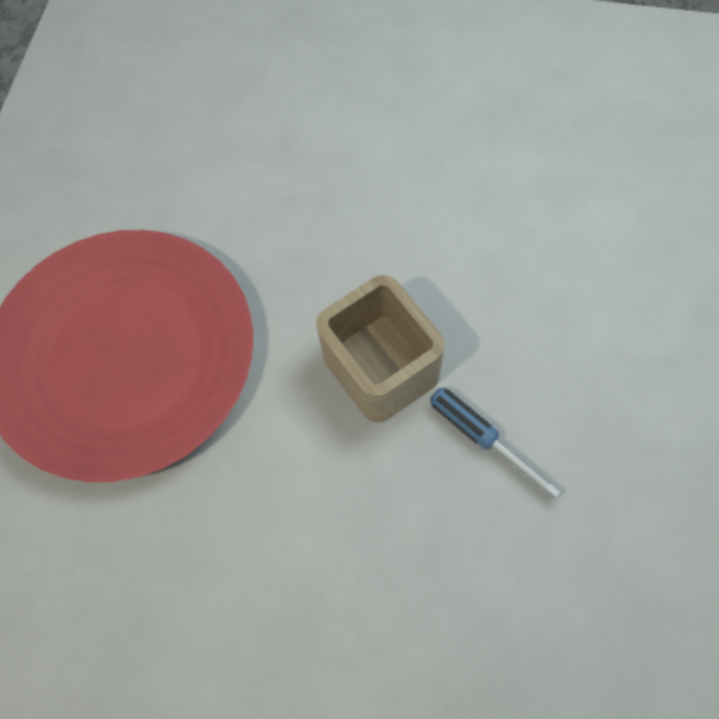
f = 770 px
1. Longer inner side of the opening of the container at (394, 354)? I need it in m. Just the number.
0.064
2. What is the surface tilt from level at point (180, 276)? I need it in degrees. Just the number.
23
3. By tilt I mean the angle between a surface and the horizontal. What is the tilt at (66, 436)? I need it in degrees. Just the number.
22
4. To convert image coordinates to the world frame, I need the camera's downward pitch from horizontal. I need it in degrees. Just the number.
68
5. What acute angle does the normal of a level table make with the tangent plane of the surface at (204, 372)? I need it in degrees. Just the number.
70
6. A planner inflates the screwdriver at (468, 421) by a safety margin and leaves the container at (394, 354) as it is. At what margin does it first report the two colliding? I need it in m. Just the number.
0.006
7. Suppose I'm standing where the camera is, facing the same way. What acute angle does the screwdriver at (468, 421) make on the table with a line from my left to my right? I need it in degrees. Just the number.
43
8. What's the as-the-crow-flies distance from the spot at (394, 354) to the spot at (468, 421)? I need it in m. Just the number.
0.082
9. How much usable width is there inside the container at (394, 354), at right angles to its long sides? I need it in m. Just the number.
0.055
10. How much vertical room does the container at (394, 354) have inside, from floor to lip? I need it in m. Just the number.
0.056
